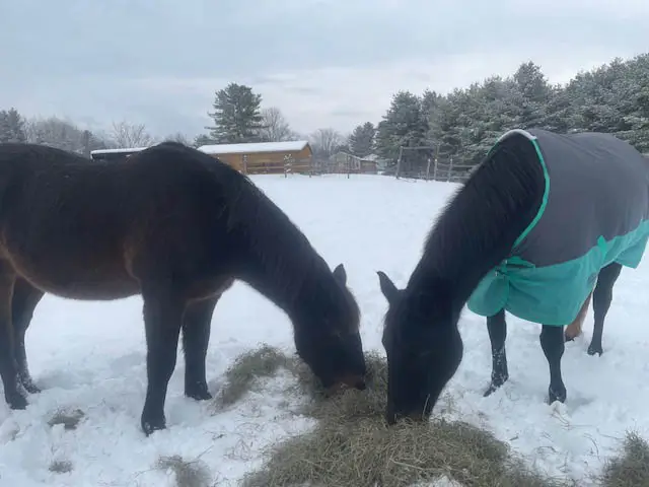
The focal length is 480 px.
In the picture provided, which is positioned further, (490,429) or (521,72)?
(521,72)

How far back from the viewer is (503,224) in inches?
128

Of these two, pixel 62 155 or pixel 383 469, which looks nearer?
pixel 383 469

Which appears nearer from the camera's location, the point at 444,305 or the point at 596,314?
the point at 444,305

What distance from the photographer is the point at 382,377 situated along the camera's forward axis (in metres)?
3.73

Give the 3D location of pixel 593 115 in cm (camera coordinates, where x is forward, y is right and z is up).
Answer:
(2377, 1323, 630)

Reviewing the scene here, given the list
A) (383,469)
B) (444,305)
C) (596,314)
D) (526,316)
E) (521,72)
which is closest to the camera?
(383,469)

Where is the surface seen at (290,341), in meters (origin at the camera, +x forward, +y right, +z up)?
(4.96, -0.35, -1.00)

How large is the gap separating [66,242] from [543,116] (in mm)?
26596

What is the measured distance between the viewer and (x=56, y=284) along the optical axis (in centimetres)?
368

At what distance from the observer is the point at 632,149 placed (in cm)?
460

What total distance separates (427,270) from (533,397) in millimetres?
1565

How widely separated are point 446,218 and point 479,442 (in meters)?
1.41

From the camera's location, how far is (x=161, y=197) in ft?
11.2

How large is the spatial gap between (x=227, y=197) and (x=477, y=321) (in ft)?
10.2

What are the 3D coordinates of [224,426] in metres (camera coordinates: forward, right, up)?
(3.40, -0.70, -1.29)

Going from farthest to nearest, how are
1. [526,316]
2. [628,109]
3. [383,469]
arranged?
[628,109] > [526,316] > [383,469]

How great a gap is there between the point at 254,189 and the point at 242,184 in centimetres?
9

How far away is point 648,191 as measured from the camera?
4.31 m

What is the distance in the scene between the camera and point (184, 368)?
442 cm

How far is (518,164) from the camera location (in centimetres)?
335

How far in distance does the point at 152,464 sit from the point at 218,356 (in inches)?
64.0

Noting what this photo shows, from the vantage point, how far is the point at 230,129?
44969 millimetres
